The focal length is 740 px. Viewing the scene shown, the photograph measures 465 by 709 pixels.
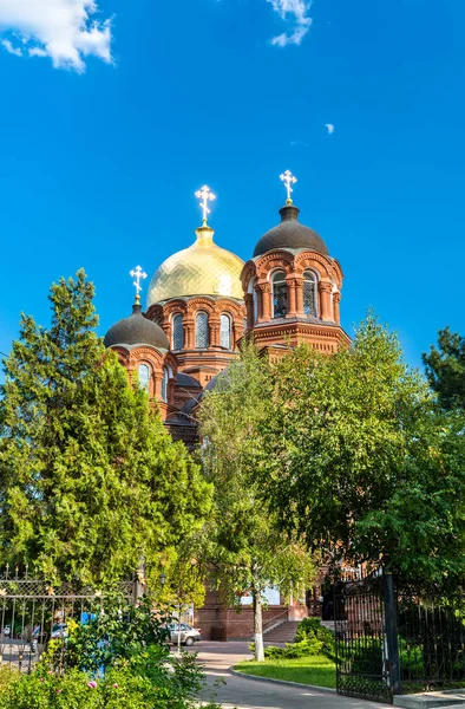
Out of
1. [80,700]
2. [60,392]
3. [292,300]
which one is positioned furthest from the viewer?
[292,300]

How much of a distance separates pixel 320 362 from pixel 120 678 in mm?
8592

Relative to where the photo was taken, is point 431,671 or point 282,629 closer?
point 431,671

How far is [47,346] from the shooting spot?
16672 millimetres

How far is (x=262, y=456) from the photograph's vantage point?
544 inches

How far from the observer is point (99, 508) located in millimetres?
15117

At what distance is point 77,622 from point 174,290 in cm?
3572

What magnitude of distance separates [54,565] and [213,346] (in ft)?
93.8

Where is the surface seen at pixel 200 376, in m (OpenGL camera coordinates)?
(-1.81, -1.22, -41.41)

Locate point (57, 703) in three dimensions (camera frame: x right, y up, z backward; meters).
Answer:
(-1.70, -3.38, -7.21)

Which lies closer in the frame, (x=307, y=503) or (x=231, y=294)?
(x=307, y=503)

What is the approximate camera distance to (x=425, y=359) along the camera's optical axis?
87.2 ft

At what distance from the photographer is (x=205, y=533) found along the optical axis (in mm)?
19375

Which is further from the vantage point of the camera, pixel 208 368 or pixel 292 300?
pixel 208 368

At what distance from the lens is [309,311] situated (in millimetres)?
31469

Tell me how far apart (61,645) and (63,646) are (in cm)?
8

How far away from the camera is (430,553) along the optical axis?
12.0m

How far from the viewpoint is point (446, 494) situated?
12312 millimetres

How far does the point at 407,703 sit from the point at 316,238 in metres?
23.8

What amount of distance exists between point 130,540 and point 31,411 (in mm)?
3569

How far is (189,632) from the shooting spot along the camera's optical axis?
26688 millimetres

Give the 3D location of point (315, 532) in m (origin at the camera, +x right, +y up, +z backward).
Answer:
(1.56, -3.32, -13.91)

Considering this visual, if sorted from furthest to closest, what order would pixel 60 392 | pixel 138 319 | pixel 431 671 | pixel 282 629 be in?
pixel 138 319, pixel 282 629, pixel 60 392, pixel 431 671
